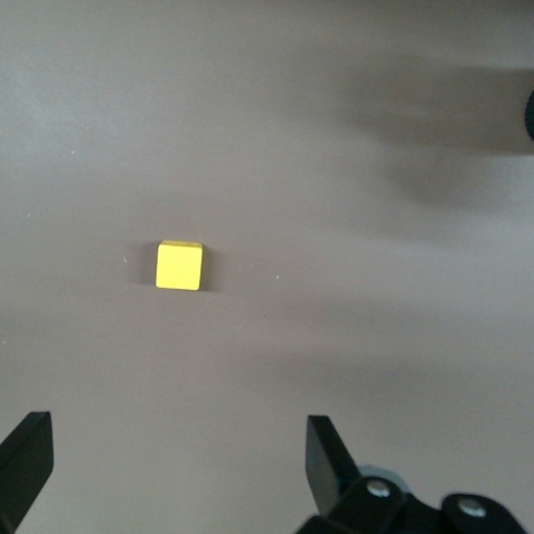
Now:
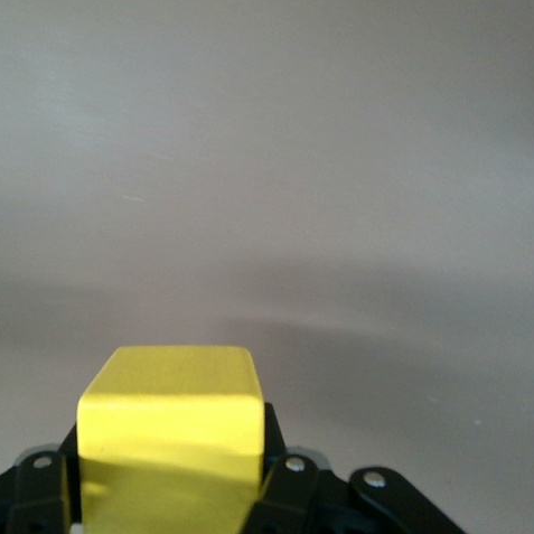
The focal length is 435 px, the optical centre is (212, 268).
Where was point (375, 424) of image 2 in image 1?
[217, 283]
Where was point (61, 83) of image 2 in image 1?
[20, 87]
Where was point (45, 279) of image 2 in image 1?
[15, 204]
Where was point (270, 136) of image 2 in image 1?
[141, 114]
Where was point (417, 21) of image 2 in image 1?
[215, 50]
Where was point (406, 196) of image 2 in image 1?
[220, 146]
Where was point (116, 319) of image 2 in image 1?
[60, 227]
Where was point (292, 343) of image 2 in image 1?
[164, 235]
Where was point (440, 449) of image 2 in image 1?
[256, 297]
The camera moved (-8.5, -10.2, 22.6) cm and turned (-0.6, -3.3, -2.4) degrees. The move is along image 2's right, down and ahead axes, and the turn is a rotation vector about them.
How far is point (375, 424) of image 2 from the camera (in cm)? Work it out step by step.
In image 1: (217, 283)
Lens distortion: small
Without the rotation = (217, 283) rotated by (0.6, 3.3, 2.4) degrees = (242, 279)
Shift in y = 279 - 424 = -145 px
Pixels from centre = 279 - 268 = 11 px
Depth = (focal length * move down - pixels from centre * move ahead) / shift = (435 * (-10.2) - 11 * 22.6) / (-145) = (-4437 - 248.6) / (-145) = -4685.6 / (-145) = 32.3 cm
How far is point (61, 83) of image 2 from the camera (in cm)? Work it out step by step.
In image 1: (20, 87)
Lens distortion: small
Without the rotation = (20, 87) rotated by (0.6, 3.3, 2.4) degrees = (56, 79)
Shift in x = 56 - 61 = -5 px, too small to triangulate
Estimated depth ≈ 29.1 cm
